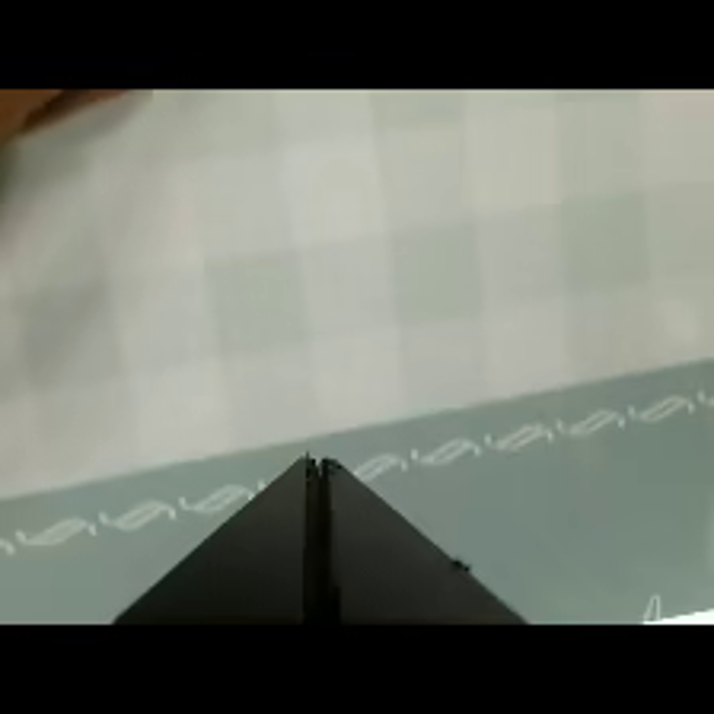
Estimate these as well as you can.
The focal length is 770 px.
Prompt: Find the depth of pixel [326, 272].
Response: 31.9 centimeters

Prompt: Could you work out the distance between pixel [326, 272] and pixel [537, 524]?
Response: 15.2 centimeters

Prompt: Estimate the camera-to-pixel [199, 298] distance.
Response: 31.5 centimeters

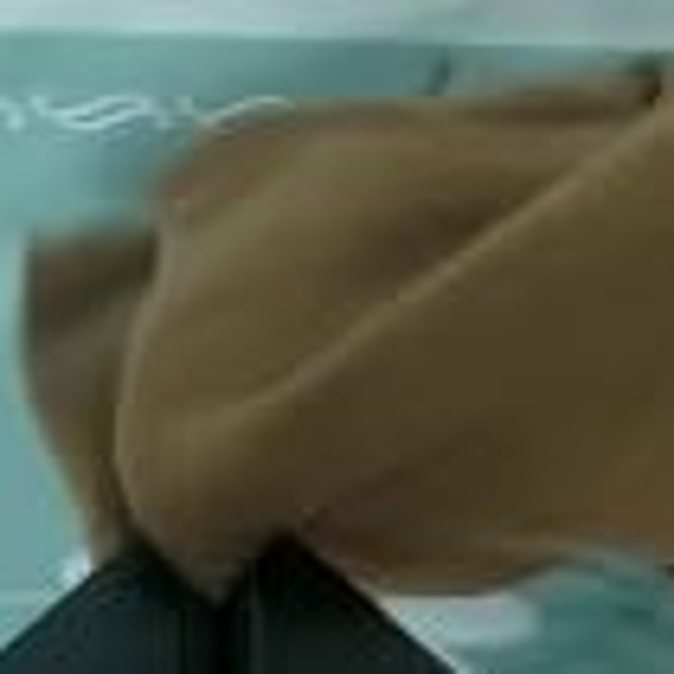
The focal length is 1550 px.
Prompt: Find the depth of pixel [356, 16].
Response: 37.2 centimeters

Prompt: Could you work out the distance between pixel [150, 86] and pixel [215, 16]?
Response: 2.3 centimeters

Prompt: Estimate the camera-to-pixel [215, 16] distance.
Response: 36.3 centimeters

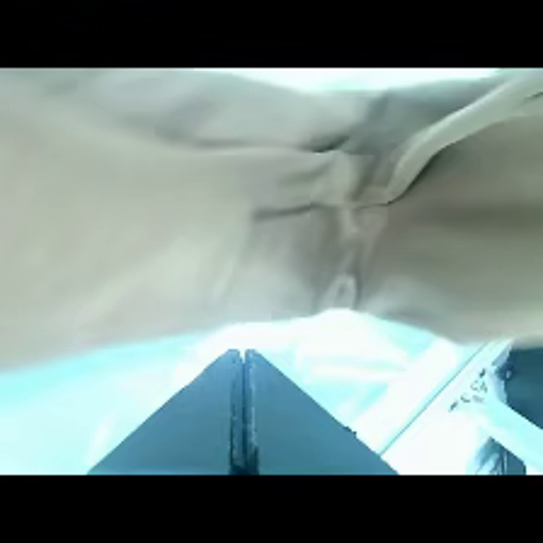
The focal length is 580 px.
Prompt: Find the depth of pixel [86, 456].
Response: 33.6 centimeters

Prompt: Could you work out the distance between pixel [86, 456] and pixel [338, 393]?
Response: 20.9 centimeters

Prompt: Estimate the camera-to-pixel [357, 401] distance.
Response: 48.1 centimeters

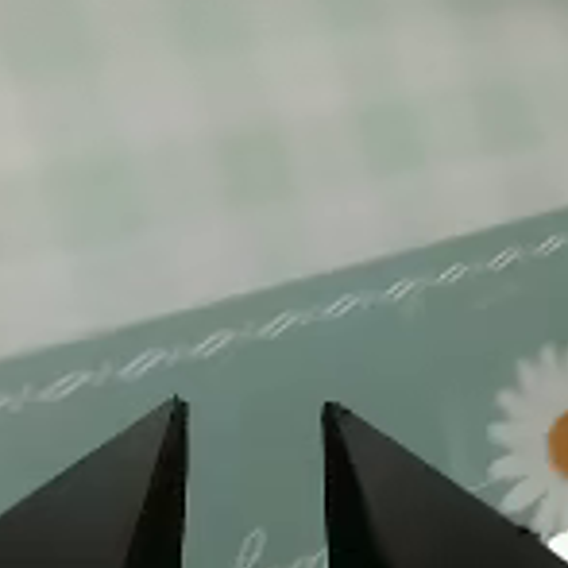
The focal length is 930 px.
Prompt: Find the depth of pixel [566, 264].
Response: 49.8 centimeters

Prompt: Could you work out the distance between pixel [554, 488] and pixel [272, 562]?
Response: 16.3 centimeters

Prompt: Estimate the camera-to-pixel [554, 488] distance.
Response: 48.3 centimeters

